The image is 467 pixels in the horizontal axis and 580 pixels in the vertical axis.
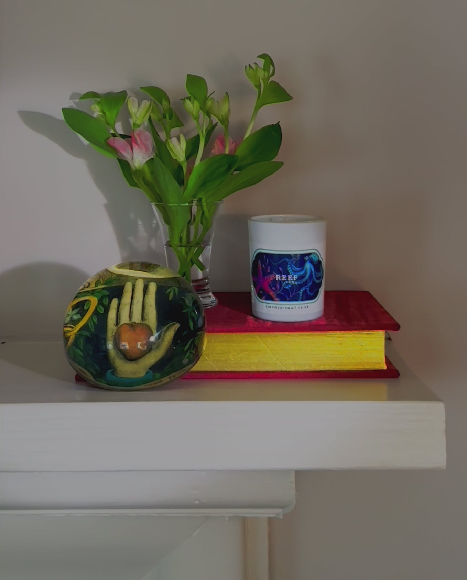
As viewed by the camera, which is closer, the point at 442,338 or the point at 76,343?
the point at 76,343

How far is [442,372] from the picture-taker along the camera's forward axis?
1.94 feet

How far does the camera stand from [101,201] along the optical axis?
1.91 feet

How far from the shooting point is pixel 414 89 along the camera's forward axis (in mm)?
554

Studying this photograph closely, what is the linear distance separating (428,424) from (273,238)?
0.61 ft

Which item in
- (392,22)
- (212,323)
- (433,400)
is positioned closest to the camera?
(433,400)

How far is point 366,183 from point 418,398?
0.25 metres

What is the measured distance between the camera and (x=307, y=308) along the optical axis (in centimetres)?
46

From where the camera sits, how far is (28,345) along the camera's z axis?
1.87 feet

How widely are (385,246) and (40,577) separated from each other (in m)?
0.47

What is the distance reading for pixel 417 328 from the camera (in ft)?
1.93

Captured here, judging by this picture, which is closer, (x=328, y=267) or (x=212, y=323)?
(x=212, y=323)

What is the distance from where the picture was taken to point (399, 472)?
607mm

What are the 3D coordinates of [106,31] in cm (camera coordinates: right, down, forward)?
(-13, -26, 56)

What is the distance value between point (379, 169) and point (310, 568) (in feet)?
1.49

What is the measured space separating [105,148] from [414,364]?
0.39m

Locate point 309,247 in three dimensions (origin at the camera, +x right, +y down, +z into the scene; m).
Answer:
(0.06, -0.04, 0.46)

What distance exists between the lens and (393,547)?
62 centimetres

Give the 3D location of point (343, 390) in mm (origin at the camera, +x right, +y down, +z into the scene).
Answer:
(84, 77, 417)

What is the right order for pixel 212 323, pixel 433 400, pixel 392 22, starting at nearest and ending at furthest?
pixel 433 400 < pixel 212 323 < pixel 392 22

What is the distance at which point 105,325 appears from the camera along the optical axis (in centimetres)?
41

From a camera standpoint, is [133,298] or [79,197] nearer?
[133,298]

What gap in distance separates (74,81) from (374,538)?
1.95 feet
